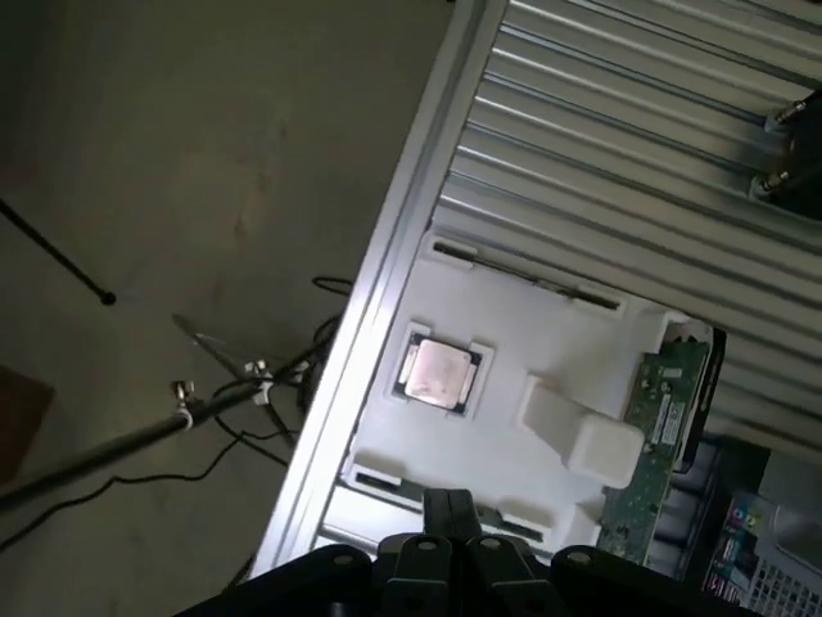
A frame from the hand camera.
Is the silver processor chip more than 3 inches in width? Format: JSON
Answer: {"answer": false}
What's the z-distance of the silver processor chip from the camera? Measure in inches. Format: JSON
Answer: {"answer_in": 13.9}
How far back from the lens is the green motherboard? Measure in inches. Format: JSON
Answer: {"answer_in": 12.4}
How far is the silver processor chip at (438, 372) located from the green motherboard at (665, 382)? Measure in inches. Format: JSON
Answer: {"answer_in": 5.7}
